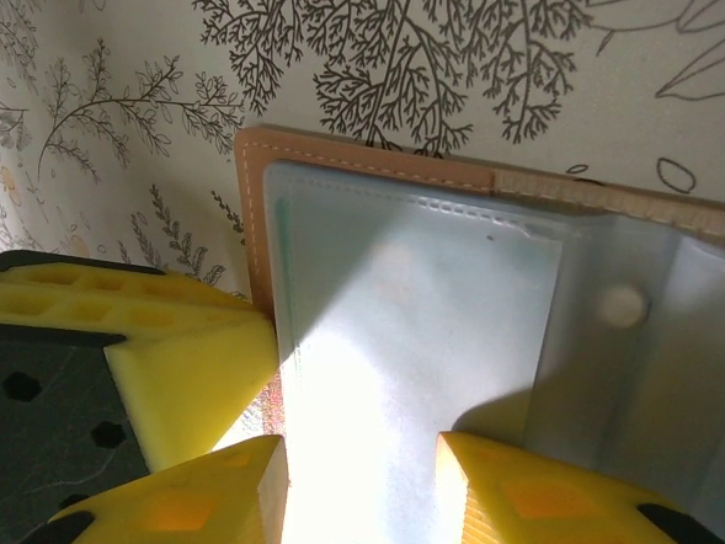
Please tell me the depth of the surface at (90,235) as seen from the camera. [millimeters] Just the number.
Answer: 178
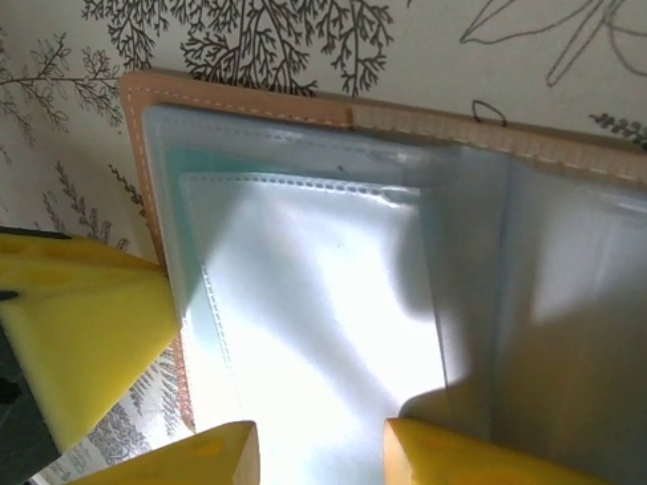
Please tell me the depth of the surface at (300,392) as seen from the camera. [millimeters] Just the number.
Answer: 111
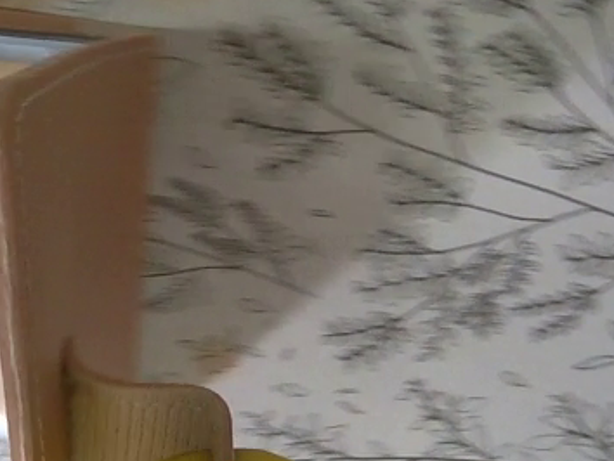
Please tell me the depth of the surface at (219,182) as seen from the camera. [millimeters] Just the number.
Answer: 151
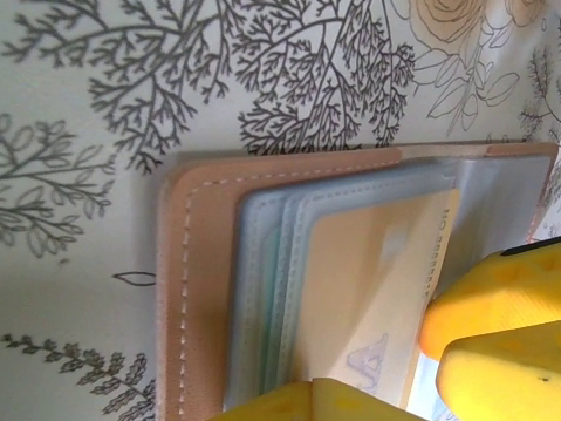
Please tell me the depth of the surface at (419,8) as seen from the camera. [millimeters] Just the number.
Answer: 98
